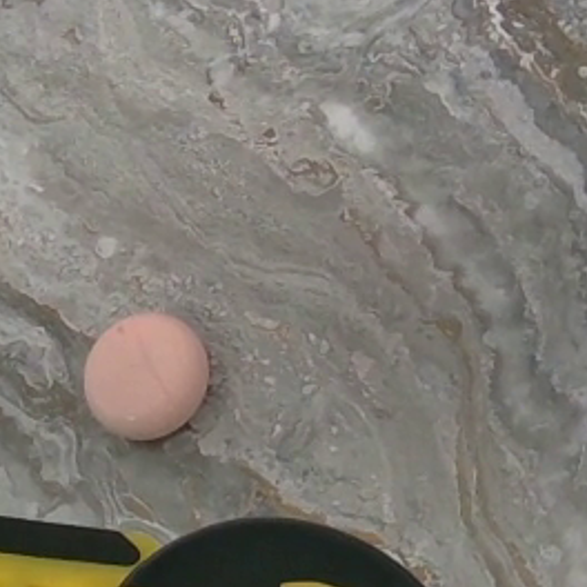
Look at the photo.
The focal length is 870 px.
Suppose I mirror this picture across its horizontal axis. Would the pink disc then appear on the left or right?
left
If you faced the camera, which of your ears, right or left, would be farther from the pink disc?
left
